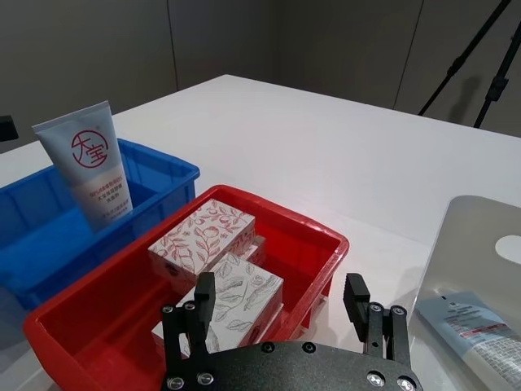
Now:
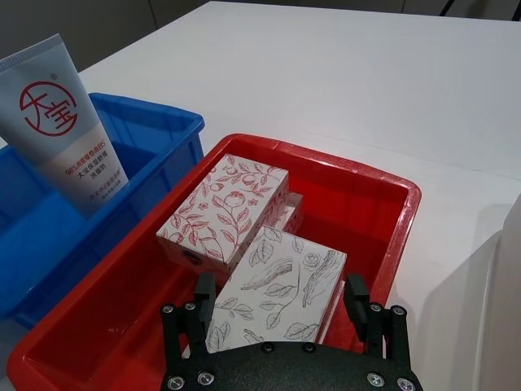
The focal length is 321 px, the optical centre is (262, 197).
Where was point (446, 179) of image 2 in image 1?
[387, 243]
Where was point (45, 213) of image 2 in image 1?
[58, 227]
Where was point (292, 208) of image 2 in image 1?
[256, 246]
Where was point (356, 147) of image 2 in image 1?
[321, 208]
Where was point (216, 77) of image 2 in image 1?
[217, 138]
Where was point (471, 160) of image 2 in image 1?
[410, 231]
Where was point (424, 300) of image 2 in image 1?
[348, 332]
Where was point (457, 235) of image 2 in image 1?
[385, 286]
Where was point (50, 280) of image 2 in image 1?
[62, 271]
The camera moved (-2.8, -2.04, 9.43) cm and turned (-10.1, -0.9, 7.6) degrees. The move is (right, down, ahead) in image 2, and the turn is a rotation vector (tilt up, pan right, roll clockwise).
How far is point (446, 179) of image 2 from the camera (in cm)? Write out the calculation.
Match in image 1: (387, 243)
Lens distortion: small
With the camera's turn undone = (387, 243) rotated by (10.1, 0.9, -7.6) degrees = (393, 169)
Disparity in x = 393 - 446 = -53 px
Pixels from centre = 393 - 262 = 131 px
Depth = (focal length * move right - pixels from centre * move ahead) / disparity = (321 * (-2.8) - 131 * 9.43) / (-53) = (-898.8 - 1235.33) / (-53) = -2134.13 / (-53) = 40.3 cm
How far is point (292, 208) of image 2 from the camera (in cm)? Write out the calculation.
Match in image 1: (256, 246)
Lens distortion: small
With the camera's turn undone = (256, 246) rotated by (10.1, 0.9, -7.6) degrees = (264, 189)
Disparity in x = 264 - 292 = -28 px
Pixels from centre = 264 - 262 = 2 px
Depth = (focal length * move right - pixels from centre * move ahead) / disparity = (321 * (-2.8) - 2 * 9.43) / (-28) = (-898.8 - 18.86) / (-28) = -917.66 / (-28) = 32.8 cm
